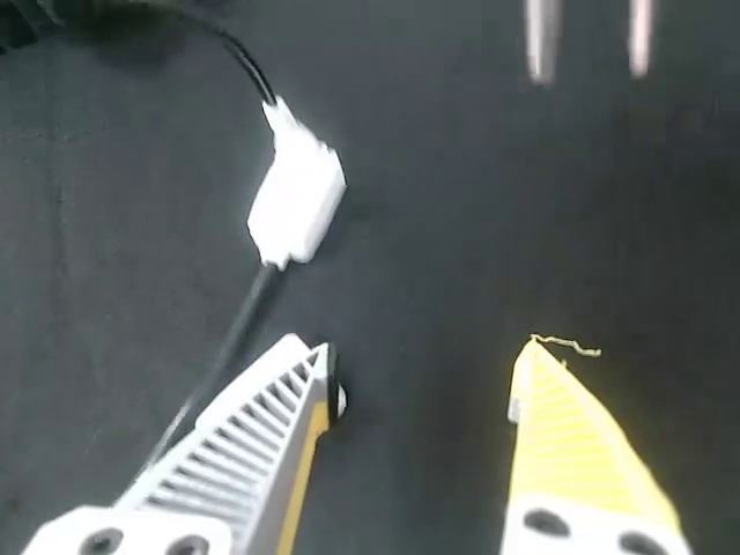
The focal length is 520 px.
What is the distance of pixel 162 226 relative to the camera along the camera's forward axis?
0.869 feet

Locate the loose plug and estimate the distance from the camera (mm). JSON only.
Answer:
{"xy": [297, 208], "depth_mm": 232}

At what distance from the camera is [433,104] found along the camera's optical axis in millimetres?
279

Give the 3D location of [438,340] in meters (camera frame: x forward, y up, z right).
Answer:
(0.209, -0.025, 0.028)

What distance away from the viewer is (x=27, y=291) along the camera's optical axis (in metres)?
0.258

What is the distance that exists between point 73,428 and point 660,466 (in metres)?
0.221

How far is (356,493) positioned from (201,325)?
100 millimetres

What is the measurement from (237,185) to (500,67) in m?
0.154

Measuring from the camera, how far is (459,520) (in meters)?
0.174

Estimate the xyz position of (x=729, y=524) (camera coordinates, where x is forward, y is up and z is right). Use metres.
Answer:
(0.161, -0.077, 0.112)

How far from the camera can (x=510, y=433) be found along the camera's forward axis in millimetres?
186

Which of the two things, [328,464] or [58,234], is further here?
[58,234]

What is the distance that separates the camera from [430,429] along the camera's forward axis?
191 millimetres

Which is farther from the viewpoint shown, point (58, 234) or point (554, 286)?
point (58, 234)

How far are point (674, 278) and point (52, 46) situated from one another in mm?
419

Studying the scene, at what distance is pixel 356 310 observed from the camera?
0.728ft

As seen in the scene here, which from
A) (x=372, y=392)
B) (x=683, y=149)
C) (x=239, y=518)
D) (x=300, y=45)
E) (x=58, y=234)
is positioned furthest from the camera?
(x=300, y=45)

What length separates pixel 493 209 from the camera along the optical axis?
9.39 inches

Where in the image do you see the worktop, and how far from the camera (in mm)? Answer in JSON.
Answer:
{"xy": [520, 208], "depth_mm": 237}
